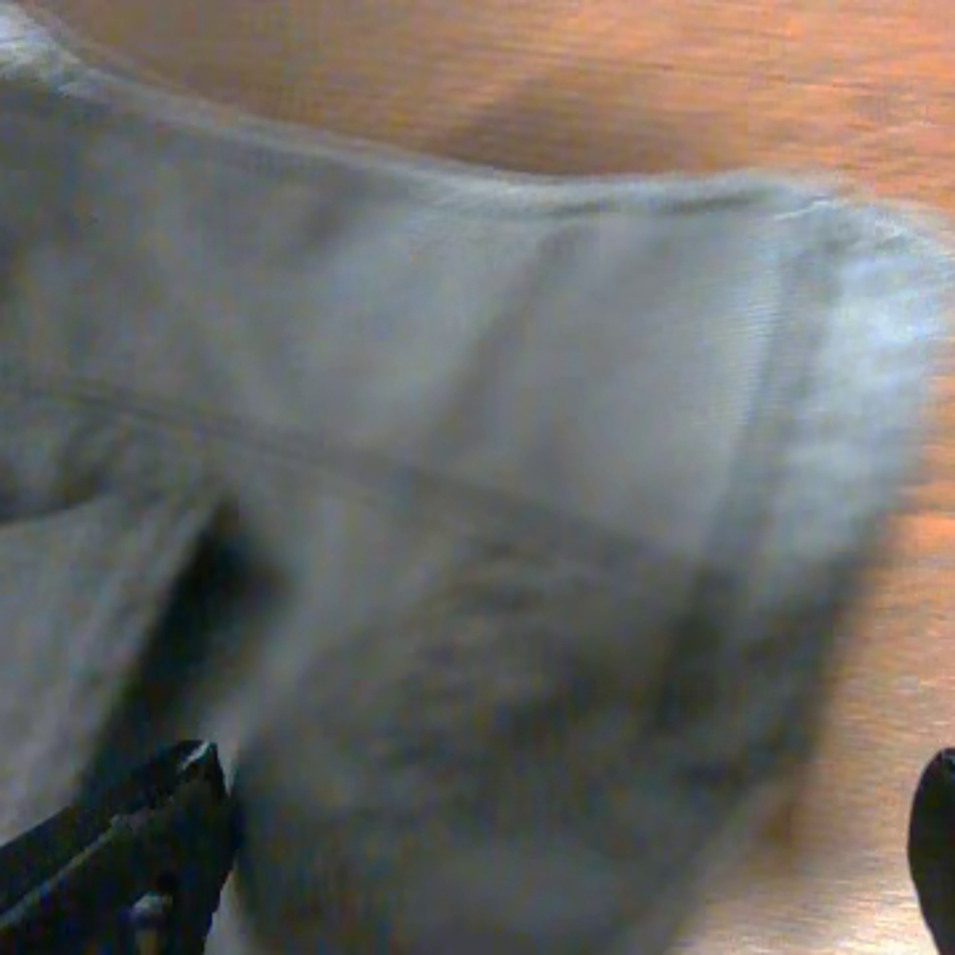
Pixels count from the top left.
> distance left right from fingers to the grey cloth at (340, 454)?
Left by 0.035 meters.
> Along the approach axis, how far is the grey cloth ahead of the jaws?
0.048 meters.
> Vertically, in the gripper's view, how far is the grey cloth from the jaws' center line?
Up by 0.020 meters.
